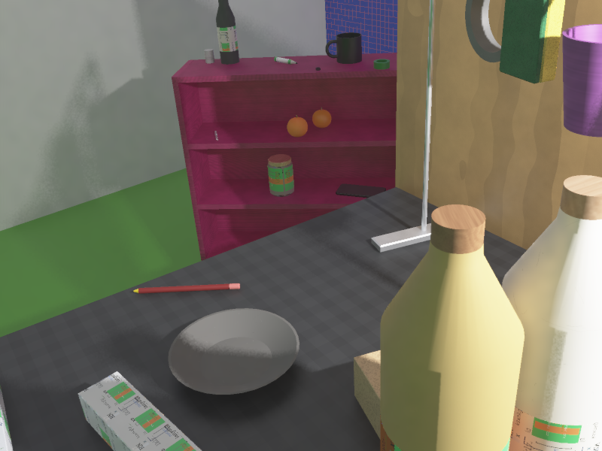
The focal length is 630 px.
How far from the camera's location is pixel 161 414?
60.8 centimetres

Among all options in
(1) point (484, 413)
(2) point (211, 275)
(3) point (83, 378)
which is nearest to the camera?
(1) point (484, 413)

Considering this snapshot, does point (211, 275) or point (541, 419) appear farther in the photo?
point (211, 275)

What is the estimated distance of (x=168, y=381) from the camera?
70.5 centimetres

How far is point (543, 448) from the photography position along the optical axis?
434mm

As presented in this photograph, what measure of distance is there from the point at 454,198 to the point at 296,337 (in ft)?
1.356

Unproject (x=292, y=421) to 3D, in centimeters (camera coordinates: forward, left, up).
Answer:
(64.2, 0.9, -20.1)

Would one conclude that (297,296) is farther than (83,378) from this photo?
Yes

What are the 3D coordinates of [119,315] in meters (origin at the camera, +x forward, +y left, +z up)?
(0.821, 0.238, -0.118)

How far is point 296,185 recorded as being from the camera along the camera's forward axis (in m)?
2.214

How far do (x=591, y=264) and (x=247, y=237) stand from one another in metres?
2.005

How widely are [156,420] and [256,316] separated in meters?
0.202

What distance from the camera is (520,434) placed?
0.442 metres

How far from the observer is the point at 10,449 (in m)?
0.613

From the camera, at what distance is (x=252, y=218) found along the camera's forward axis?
2365 mm

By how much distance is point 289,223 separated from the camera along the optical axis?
7.740 ft

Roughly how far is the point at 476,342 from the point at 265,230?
2.042 m
